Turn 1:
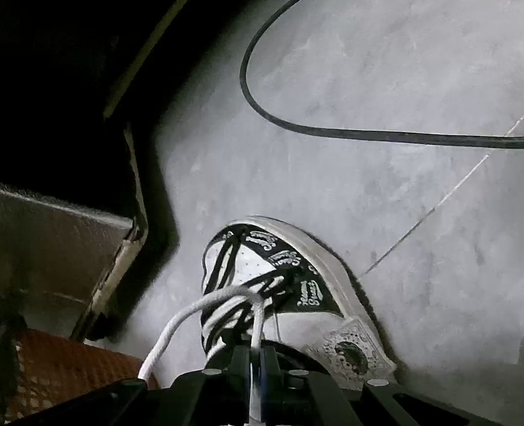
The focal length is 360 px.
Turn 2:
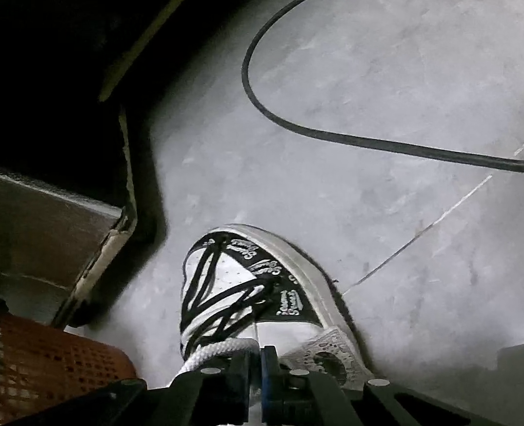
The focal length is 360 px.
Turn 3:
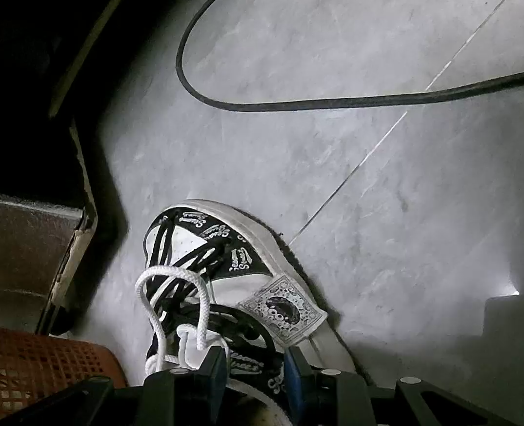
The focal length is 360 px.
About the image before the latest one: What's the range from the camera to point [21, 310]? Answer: 42.0 centimetres.
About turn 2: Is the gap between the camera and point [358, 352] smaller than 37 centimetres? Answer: Yes.
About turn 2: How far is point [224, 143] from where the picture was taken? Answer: 42.3 centimetres.
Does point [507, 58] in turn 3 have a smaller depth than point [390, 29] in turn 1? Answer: Yes.
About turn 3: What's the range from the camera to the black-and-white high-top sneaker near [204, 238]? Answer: 27.7 centimetres.
